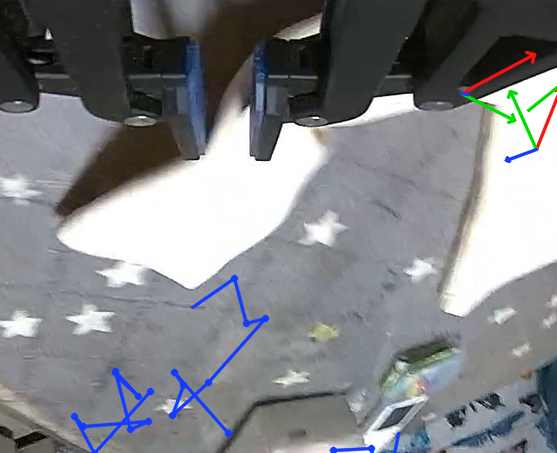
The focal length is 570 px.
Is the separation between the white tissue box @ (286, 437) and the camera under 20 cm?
No.
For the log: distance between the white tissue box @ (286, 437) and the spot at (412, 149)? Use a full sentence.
The distance from the white tissue box @ (286, 437) to the spot at (412, 149) is 24.8 cm.
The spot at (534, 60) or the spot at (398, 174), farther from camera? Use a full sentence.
As for the spot at (534, 60) and the spot at (398, 174), the farther away is the spot at (398, 174).
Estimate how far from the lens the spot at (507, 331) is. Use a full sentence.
Seen from the camera, the spot at (507, 331) lies at a depth of 49.9 cm.
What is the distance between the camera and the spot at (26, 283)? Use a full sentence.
As far as I can tell, the spot at (26, 283) is 24.3 cm from the camera.
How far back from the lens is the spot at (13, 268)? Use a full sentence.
In camera coordinates, the spot at (13, 268) has a depth of 23.3 cm.
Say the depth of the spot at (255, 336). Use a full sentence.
The range from the camera to the spot at (255, 336) is 34.5 cm.
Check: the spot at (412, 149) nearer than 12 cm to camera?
No.
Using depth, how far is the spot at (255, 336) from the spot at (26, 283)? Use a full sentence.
The spot at (26, 283) lies at a distance from the spot at (255, 336) of about 15.1 cm.
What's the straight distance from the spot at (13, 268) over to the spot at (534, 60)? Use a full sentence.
From the spot at (13, 268) to the spot at (534, 60) it is 22.6 cm.
